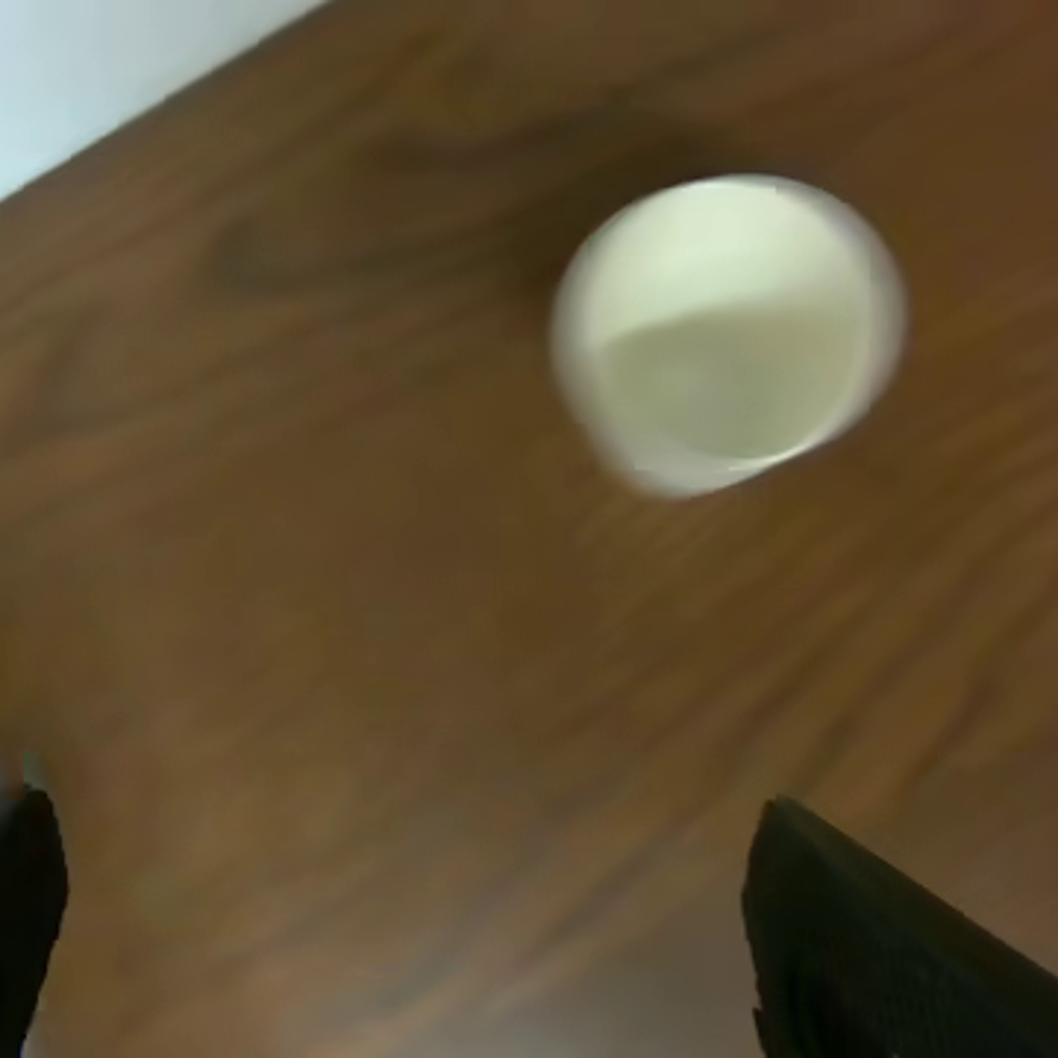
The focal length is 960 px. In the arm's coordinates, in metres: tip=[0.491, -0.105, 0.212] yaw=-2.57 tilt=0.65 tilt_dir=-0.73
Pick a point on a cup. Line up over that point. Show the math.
Cup: pixel (665, 336)
Going straight down, the gripper lands at: (529, 766)
Offset right in the image ≈ 0.047 m
Offset up in the image ≈ 0.138 m
Image right, in the arm's axes = (cos(yaw), sin(yaw)) = (cos(-2.57), sin(-2.57)) = (-0.841, -0.541)
Image up, in the arm's axes = (-sin(yaw), cos(yaw)) = (0.541, -0.841)
Move = offset right × image right + offset up × image up = 0.047 × (-0.841, -0.541) + 0.138 × (0.541, -0.841) = (0.035, -0.141) m
Goal = tip + move = (0.491, -0.105) + (0.035, -0.141) = (0.526, -0.246) m
Distance to move = √(0.035² + (-0.141)²) = 0.145 m
Lined up before the move (within 0.02 m)? 0.145 ≥ 0.02, so no
